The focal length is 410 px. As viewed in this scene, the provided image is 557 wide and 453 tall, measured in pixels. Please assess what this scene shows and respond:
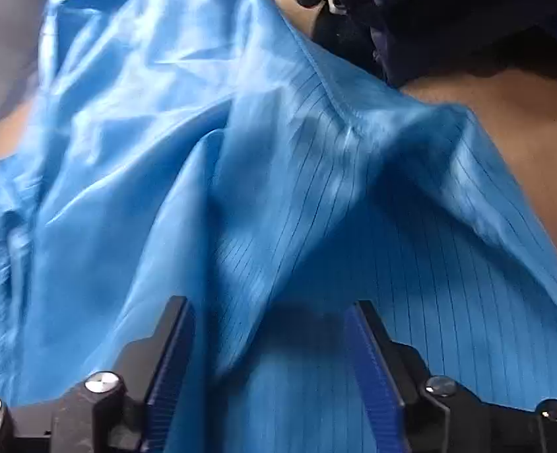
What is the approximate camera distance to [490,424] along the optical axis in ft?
0.21

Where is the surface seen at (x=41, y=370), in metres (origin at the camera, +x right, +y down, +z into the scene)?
(-0.166, 0.105, 0.246)

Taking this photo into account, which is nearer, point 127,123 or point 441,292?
point 441,292

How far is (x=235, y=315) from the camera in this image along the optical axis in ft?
0.54

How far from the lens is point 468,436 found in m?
0.06

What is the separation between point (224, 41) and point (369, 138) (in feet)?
0.59

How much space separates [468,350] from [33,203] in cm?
33.9

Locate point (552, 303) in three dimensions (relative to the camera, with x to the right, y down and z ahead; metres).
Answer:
(0.093, 0.027, 0.116)

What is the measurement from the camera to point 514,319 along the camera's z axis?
0.12 meters

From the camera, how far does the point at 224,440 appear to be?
15.1cm

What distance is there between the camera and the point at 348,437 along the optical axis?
133 mm

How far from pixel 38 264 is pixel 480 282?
283 mm

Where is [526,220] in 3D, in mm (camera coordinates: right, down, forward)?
(82, -1, 118)

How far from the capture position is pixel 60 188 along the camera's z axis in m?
0.30

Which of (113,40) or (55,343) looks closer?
(55,343)

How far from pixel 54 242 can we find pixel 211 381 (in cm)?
16.4

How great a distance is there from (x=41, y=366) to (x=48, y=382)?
0.01 m

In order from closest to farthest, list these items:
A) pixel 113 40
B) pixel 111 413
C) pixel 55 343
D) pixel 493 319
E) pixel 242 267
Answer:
pixel 111 413
pixel 493 319
pixel 242 267
pixel 55 343
pixel 113 40

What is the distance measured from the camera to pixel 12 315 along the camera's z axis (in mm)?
283

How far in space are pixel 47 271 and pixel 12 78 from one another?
63.4cm

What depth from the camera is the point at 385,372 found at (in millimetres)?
84

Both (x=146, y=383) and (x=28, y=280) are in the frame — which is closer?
(x=146, y=383)

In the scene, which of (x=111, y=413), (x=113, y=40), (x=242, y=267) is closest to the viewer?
(x=111, y=413)
